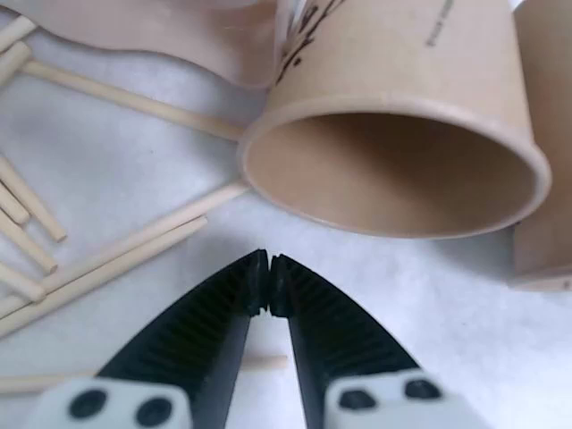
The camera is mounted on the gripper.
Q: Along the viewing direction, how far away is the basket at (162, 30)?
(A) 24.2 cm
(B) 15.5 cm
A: B
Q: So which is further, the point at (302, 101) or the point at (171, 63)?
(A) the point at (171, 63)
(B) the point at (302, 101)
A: A
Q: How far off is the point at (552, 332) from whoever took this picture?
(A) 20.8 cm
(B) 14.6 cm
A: B
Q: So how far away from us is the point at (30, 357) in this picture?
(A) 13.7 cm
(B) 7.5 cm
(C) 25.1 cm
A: A
